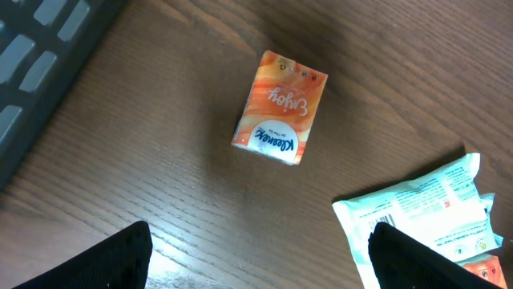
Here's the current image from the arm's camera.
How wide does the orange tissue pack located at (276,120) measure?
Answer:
2.0 inches
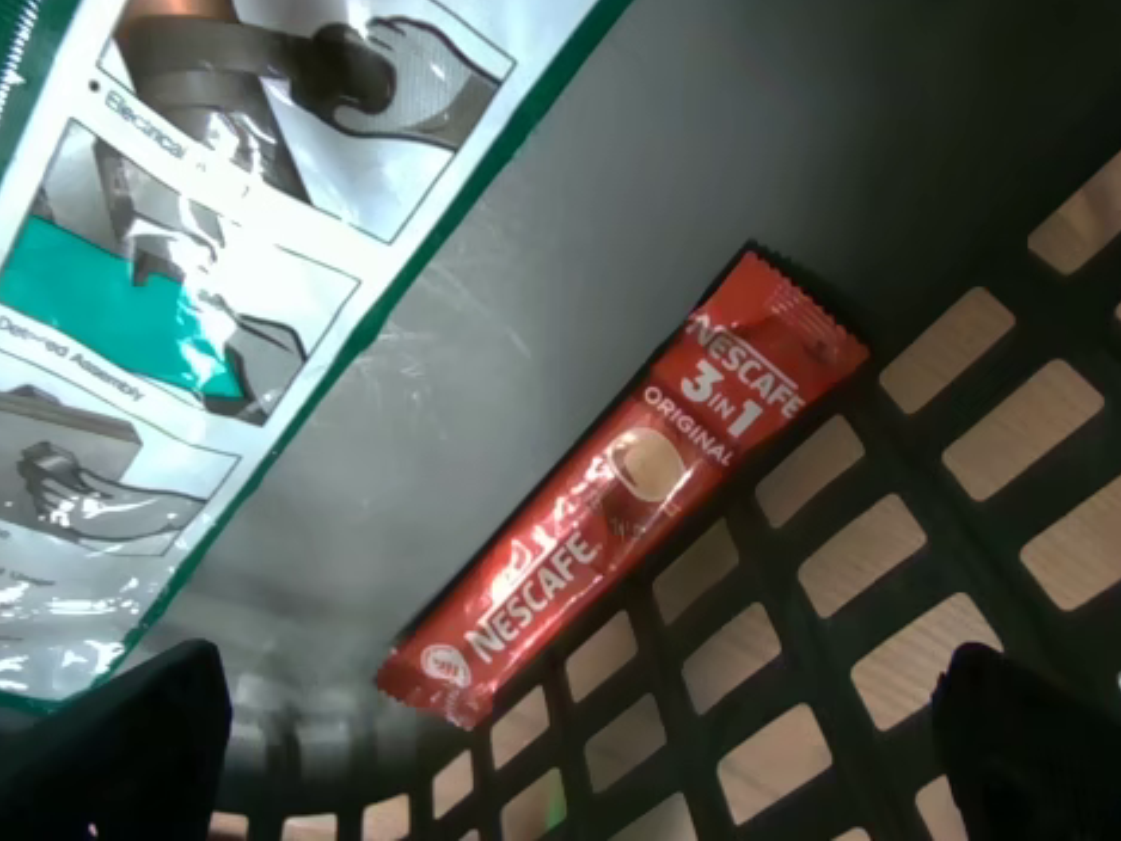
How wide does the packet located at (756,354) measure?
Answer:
1.2 inches
